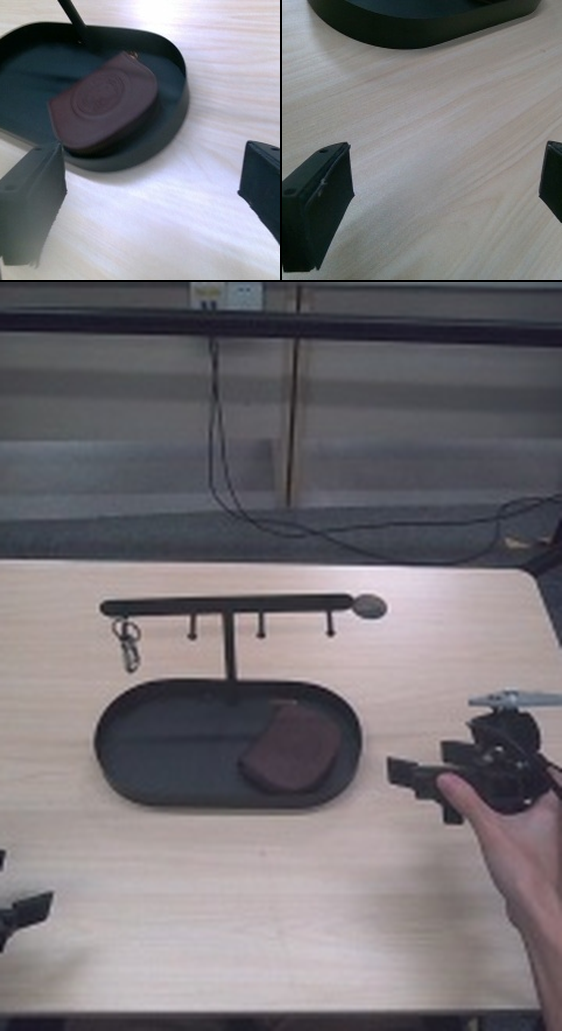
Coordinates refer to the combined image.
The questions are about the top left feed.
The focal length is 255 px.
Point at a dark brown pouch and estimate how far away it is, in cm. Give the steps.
Position in the image: (105, 107)
Opposite edges: (58, 138), (153, 73)
Span in pixels = sqrt((153 - 58)**2 + (138 - 73)**2) = 115 px
True span ~ 10.4 cm
Depth = focal length * true span / span in pixels = 255 * 10.4 / 115 = 23.1 cm
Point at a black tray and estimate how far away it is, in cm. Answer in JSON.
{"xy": [175, 114], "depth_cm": 20.9}
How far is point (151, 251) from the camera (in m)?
0.187
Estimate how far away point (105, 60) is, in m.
0.301
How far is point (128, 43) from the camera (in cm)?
28.8
